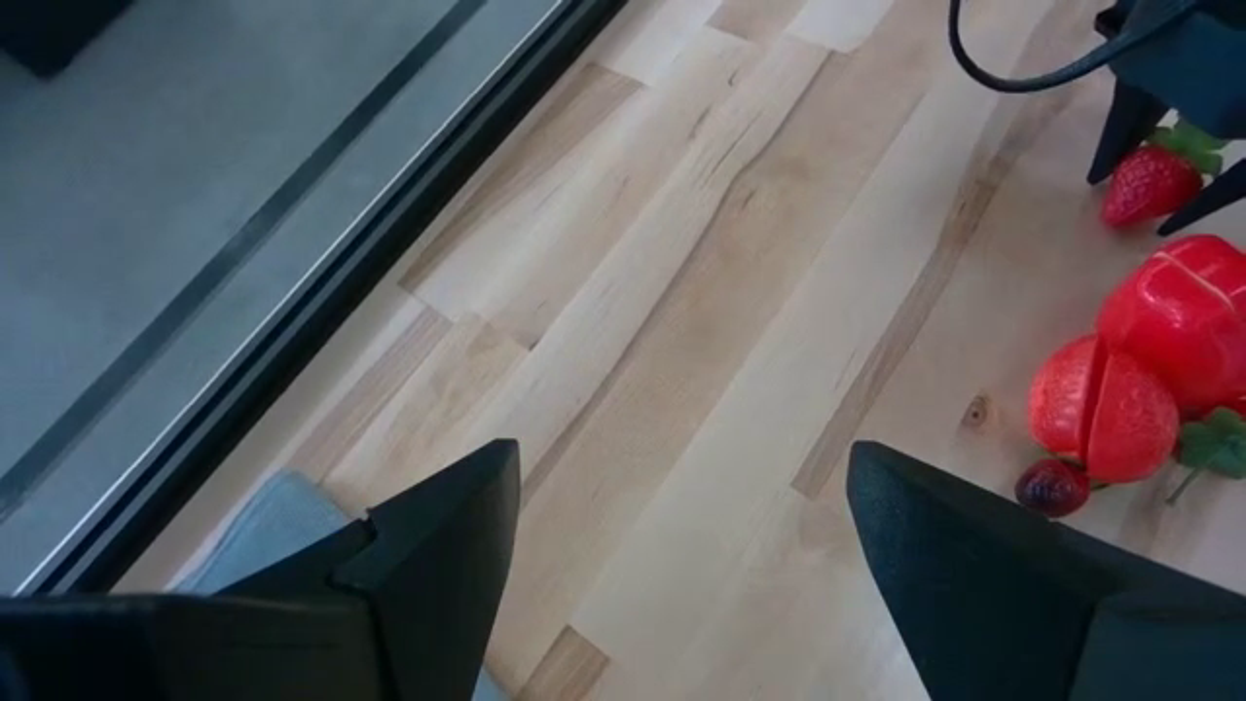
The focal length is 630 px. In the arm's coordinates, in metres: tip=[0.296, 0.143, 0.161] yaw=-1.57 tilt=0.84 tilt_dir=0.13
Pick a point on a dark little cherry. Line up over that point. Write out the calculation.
Dark little cherry: pixel (1054, 485)
Where the gripper would land: (713, 590)
Error right in the picture: about 0.124 m
Error up in the picture: about 0.029 m
Picture right, in the arm's axes = (cos(yaw), sin(yaw)) = (cos(-1.57), sin(-1.57)) = (0.001, -1.000)
Picture up, in the arm's axes = (-sin(yaw), cos(yaw)) = (1.000, 0.001)
Move = error right * picture right + error up * picture up = 0.124 * (0.001, -1.000) + 0.029 * (1.000, 0.001) = (0.029, -0.124) m
New position = tip + move = (0.296, 0.143) + (0.029, -0.124) = (0.325, 0.019) m
Length of the move = sqrt(0.029^2 + (-0.124)^2) = 0.127 m
Already lined up (within 0.02 m)? 0.127 >= 0.02, so no
